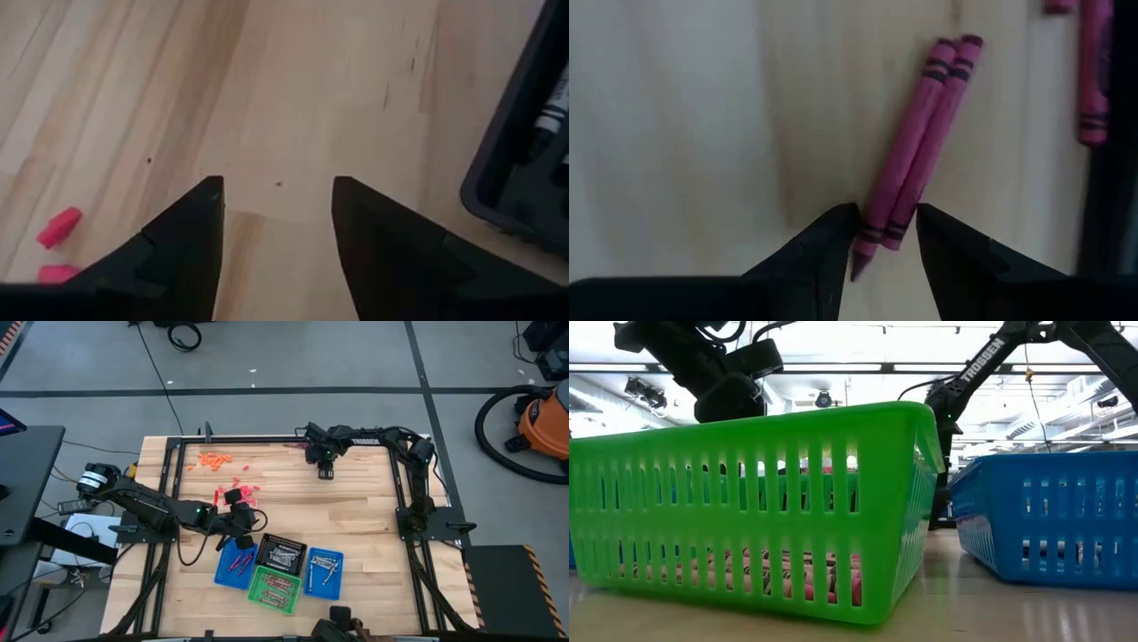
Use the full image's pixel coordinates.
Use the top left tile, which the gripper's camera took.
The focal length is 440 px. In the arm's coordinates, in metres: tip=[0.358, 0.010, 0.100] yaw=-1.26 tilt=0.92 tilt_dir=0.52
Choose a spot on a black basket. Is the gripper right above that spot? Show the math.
Black basket: at (525, 195)
Spot straight below the gripper: (332, 281)
Offset right in the image ≈ 0.085 m
Offset up in the image ≈ 0.028 m
Image right, in the arm's axes = (cos(yaw), sin(yaw)) = (cos(-1.26), sin(-1.26)) = (0.306, -0.952)
Image up, in the arm's axes = (-sin(yaw), cos(yaw)) = (0.952, 0.306)
Move = offset right × image right + offset up × image up = 0.085 × (0.306, -0.952) + 0.028 × (0.952, 0.306) = (0.053, -0.072) m
Goal = tip + move = (0.358, 0.010) + (0.053, -0.072) = (0.411, -0.062) m
Length of the move = √(0.053² + (-0.072)²) = 0.089 m
Lined up (within 0.02 m)? 0.089 ≥ 0.02, so no
